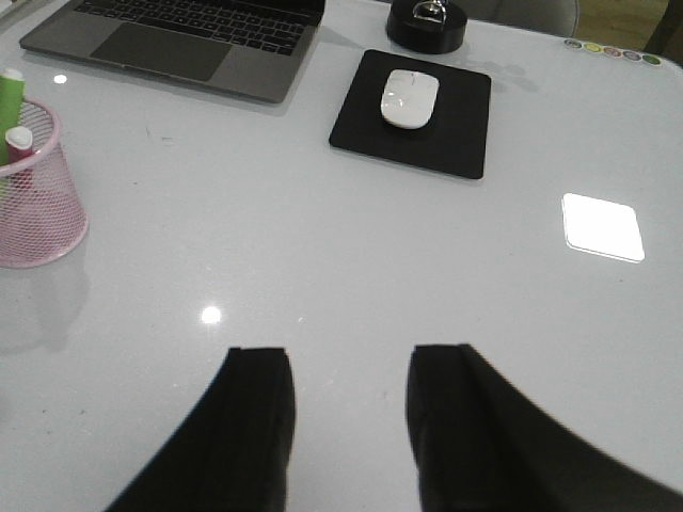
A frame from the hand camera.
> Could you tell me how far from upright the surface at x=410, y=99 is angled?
85°
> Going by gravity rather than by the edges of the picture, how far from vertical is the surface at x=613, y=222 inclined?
89°
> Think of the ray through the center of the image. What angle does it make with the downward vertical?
40°
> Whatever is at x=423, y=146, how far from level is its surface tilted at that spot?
0°
